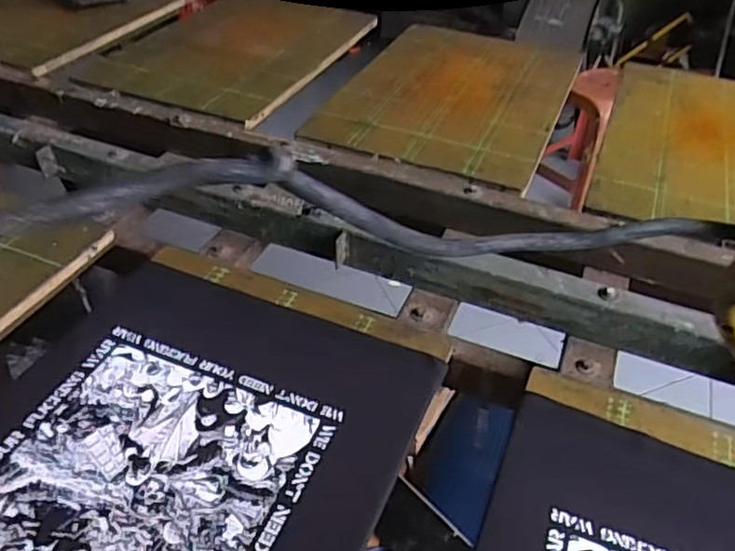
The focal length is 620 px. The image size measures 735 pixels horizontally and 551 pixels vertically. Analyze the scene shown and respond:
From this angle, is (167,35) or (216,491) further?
(167,35)

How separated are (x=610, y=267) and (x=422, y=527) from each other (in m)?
0.545

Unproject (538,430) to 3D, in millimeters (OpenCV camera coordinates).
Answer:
(179, 162, 649)

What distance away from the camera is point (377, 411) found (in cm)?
61.5

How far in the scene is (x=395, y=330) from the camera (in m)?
0.707

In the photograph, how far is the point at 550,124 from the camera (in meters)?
1.094

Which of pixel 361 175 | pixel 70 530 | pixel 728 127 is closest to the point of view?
pixel 70 530

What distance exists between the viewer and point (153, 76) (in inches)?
46.28

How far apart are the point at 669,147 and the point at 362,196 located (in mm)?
558

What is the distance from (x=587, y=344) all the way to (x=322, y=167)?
43.1 centimetres

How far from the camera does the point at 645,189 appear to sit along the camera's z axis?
3.139 feet

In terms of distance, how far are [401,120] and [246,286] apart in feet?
1.571

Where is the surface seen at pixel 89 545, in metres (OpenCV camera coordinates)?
(-0.229, 0.223, 0.512)

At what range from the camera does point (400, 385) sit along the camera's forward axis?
0.637 m

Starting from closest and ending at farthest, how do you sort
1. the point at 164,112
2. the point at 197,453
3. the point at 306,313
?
the point at 197,453 < the point at 306,313 < the point at 164,112

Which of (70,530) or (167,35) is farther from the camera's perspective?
(167,35)

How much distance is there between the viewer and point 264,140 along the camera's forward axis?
93.5cm

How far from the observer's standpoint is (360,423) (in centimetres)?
60.7

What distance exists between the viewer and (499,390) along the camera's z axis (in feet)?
2.514

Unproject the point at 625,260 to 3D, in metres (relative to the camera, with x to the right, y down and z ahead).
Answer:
(0.335, -0.020, 0.807)

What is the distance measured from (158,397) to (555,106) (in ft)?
2.878

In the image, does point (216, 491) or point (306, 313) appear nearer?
point (216, 491)

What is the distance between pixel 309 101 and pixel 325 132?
4.62 inches
